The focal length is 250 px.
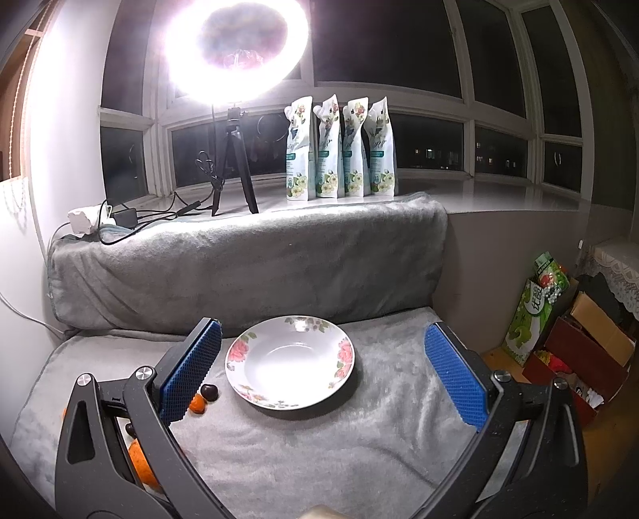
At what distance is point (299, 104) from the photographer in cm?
44.7

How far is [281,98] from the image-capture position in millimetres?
906

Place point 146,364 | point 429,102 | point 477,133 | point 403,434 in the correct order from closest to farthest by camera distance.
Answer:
1. point 403,434
2. point 146,364
3. point 429,102
4. point 477,133

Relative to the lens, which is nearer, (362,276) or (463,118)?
(362,276)

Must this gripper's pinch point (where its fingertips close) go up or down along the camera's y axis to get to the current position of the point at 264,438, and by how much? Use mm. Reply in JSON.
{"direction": "down", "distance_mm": 179}

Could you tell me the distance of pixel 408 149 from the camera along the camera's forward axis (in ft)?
3.68

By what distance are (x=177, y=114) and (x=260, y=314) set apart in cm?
101.5

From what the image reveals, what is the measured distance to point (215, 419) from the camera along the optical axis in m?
0.24

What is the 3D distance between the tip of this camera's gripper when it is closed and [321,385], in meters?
0.20

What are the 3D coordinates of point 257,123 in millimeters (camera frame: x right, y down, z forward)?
(-286, -575, 975)

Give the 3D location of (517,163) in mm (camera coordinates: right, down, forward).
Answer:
(1352, -609, 1207)

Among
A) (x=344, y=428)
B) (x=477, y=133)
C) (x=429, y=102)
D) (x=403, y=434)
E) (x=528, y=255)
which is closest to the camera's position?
(x=403, y=434)

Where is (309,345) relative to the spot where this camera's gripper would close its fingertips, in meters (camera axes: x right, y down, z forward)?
(-0.019, 0.108, 0.230)

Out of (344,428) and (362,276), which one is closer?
(344,428)

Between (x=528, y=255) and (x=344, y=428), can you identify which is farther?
(x=528, y=255)

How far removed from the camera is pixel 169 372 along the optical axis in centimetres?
6.7

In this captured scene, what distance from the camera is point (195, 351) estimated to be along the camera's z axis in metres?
0.08

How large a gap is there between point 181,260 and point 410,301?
15.35 inches

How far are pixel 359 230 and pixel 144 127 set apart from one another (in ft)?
3.52

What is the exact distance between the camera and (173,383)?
64mm

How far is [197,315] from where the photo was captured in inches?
14.22

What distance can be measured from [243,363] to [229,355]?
2.4 cm

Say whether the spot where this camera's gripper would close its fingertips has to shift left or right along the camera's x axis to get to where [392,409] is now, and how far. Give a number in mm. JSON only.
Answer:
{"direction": "right", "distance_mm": 86}

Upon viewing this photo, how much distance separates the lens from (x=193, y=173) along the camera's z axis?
1029mm

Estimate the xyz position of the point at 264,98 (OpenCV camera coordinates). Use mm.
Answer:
(-246, -662, 895)

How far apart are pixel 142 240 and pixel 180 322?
0.15 metres

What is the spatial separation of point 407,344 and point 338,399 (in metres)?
0.14
